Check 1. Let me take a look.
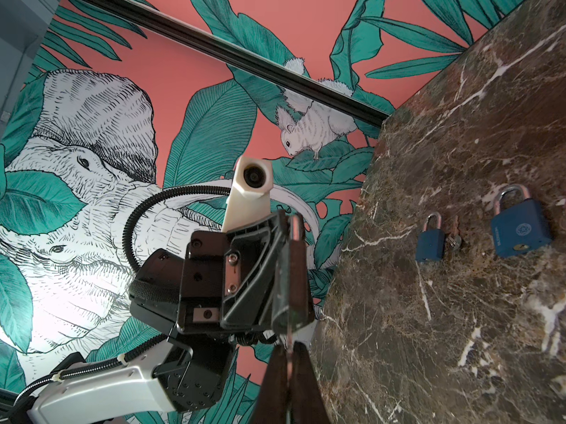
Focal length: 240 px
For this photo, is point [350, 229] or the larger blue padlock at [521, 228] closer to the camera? the larger blue padlock at [521, 228]
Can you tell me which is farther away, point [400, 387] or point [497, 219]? point [400, 387]
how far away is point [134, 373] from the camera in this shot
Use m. about 0.268 m
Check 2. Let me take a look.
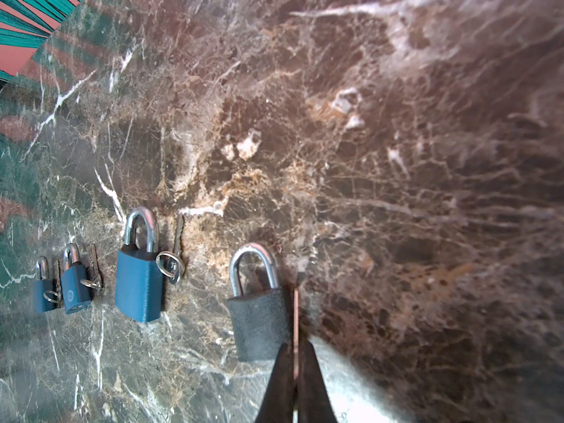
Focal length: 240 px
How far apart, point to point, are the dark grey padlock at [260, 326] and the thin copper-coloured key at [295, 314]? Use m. about 0.016 m
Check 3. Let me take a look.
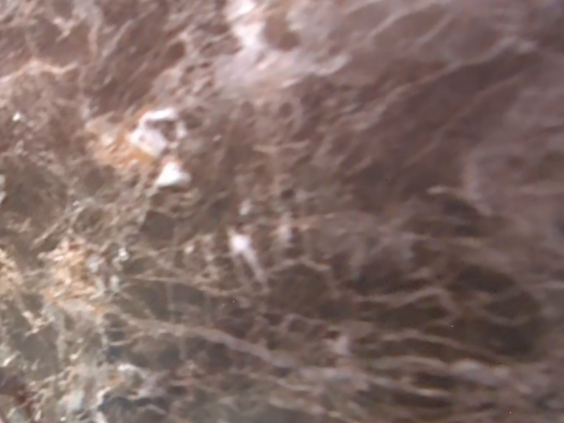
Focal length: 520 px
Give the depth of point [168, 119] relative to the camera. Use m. about 0.111 m
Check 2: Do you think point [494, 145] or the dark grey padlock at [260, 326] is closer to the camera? point [494, 145]
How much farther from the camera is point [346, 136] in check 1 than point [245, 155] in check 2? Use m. 0.577 m
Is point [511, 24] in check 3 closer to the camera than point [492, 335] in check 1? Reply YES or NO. YES
